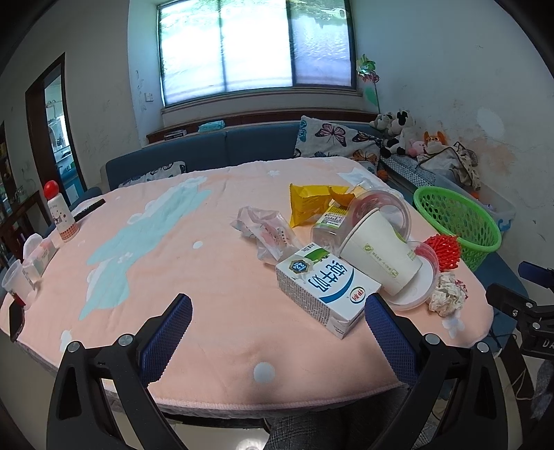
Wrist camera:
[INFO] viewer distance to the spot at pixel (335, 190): 32.3 cm
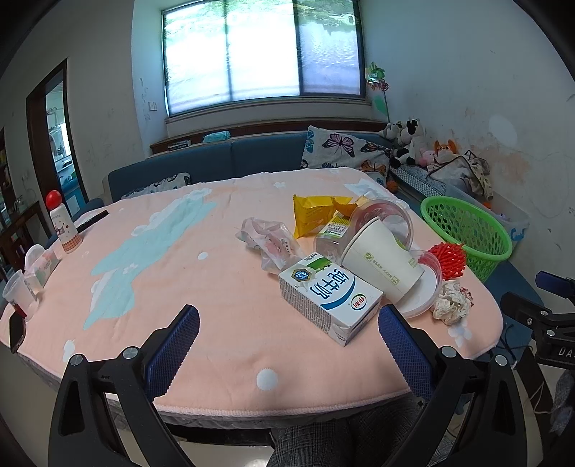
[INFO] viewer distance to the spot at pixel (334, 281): 24.4 cm
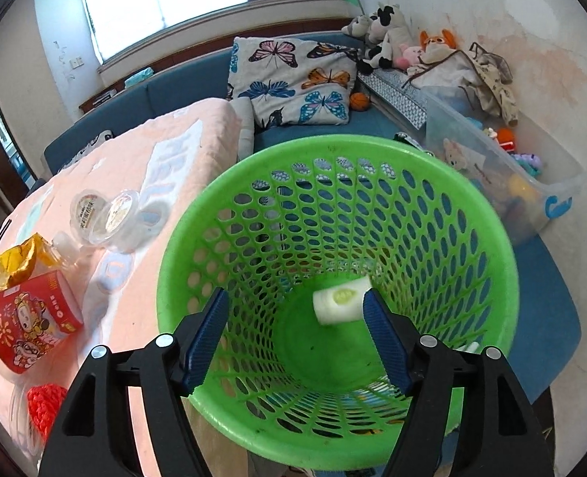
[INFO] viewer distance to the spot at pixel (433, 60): 56.1 cm
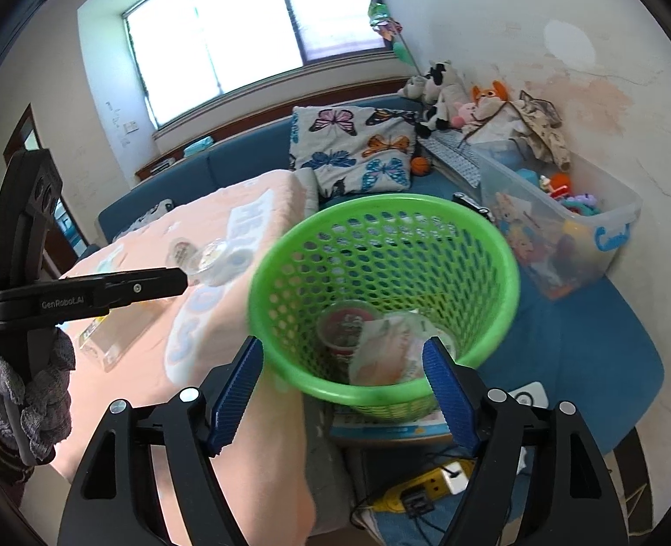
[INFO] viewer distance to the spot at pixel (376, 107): 112.4 cm
